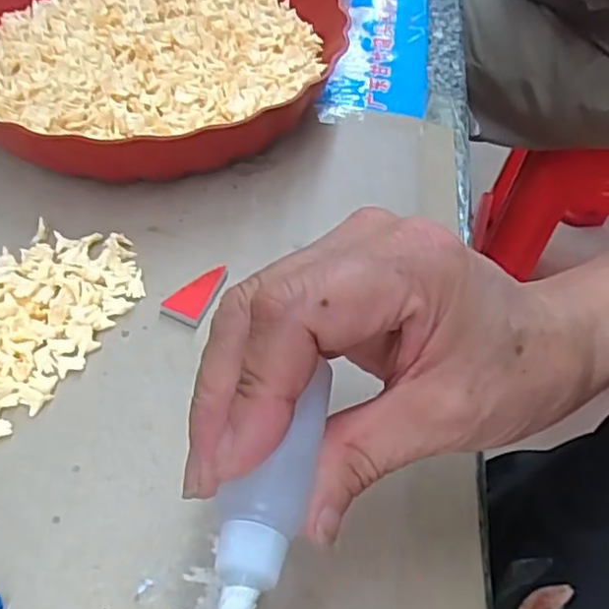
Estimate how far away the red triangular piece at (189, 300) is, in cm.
31.1
